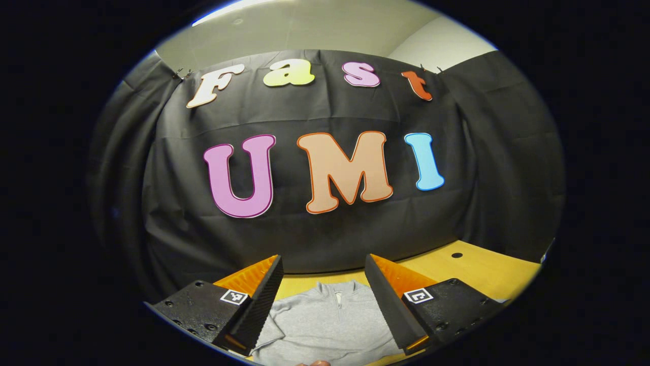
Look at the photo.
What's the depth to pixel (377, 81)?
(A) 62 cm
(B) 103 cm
(A) 62 cm

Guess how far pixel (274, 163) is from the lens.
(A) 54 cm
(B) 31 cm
(A) 54 cm

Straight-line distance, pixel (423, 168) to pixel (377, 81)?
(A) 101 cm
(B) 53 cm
(B) 53 cm

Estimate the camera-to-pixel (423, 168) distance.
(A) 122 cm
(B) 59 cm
(B) 59 cm

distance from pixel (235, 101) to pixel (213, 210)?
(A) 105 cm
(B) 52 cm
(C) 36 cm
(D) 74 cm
(B) 52 cm

